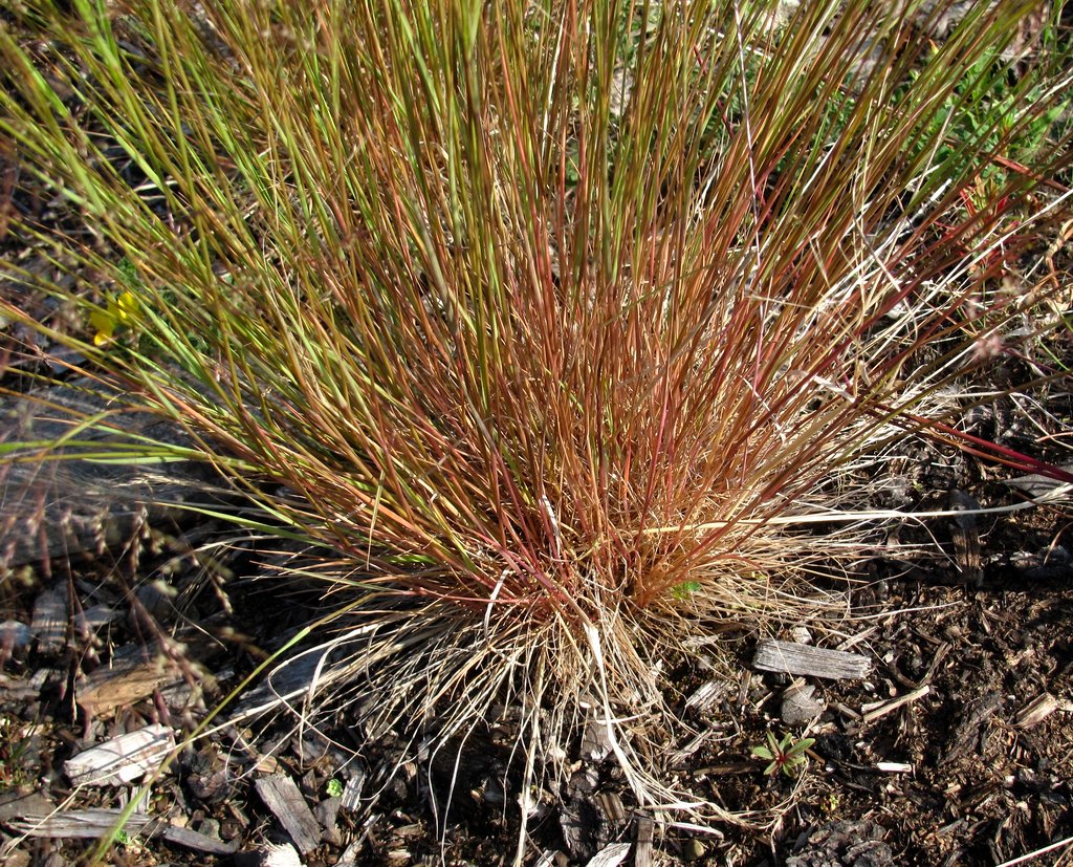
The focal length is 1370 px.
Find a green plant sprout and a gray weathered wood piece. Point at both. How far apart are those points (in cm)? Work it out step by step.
Green plant sprout: pixel (785, 755), depth ≈ 55.4 cm
Gray weathered wood piece: pixel (808, 659), depth ≈ 58.1 cm
Gap across the image ≈ 3.7 cm
Depth gap = 58.1 − 55.4 = 2.7 cm
Distance = √(gap across the image² + depth gap²) = √(3.7² + 2.7²) = 4.6 cm
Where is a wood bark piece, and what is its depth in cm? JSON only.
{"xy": [108, 820], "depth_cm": 58.6}
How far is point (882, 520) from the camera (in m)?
0.616
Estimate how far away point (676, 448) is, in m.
0.546
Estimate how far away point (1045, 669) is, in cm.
55.8
